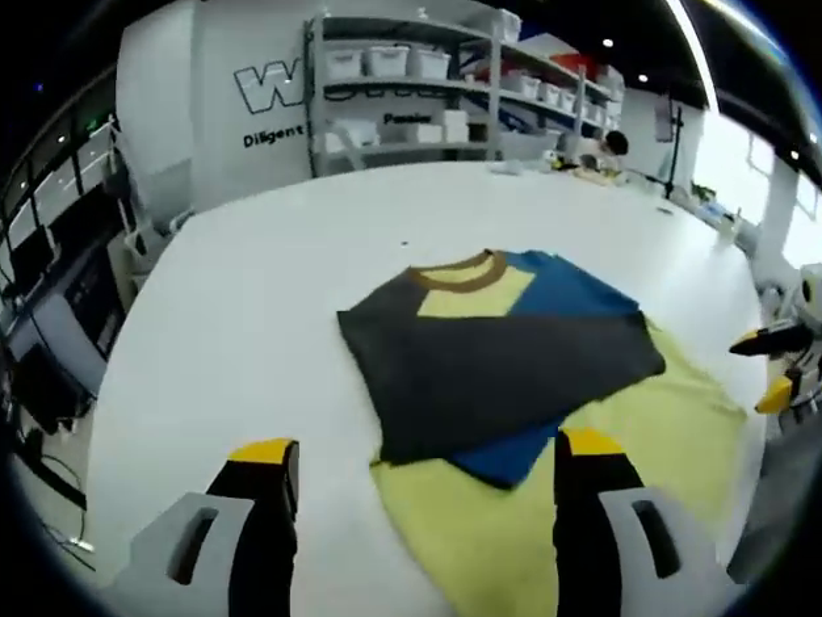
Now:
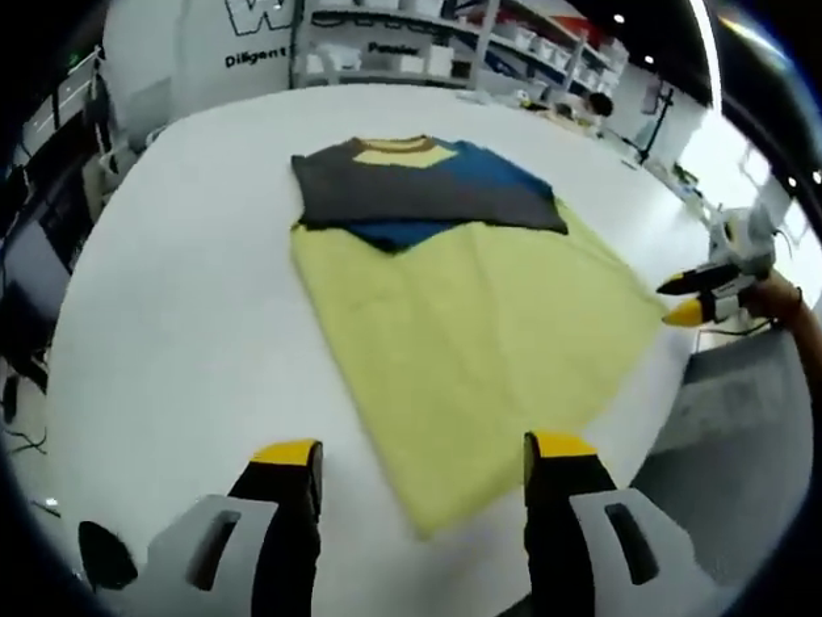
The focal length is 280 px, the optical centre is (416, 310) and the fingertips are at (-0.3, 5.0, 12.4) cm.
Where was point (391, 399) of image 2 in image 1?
out of view
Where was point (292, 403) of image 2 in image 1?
out of view
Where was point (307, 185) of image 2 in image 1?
[369, 370]
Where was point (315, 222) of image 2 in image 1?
[401, 454]
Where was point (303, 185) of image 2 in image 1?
[363, 371]
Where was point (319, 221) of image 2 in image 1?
[406, 450]
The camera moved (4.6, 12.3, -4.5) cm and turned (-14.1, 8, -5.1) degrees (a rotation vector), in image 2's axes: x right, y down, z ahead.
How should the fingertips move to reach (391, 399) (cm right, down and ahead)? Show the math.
Match in image 1: out of view, so can't triangulate
Depth: about 15.0 cm
Right of the camera: about -1.4 cm
Down from the camera: about 5.0 cm
From the fingertips = (right, down, depth) - fingertips = (-1.4, 5.0, 15.0) - (-0.3, 5.0, 12.4) = (-1.1, 0.0, 2.6) cm
Would the fingertips close on that exact spot? no
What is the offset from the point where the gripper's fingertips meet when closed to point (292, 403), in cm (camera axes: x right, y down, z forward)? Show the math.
Match in image 1: out of view, so can't triangulate
Depth: about 13.8 cm
Right of the camera: about -6.9 cm
Down from the camera: about 5.2 cm
From the fingertips = (right, down, depth) - fingertips = (-6.9, 5.2, 13.8) - (-0.3, 5.0, 12.4) = (-6.6, 0.2, 1.4) cm
Would the fingertips close on that exact spot? no
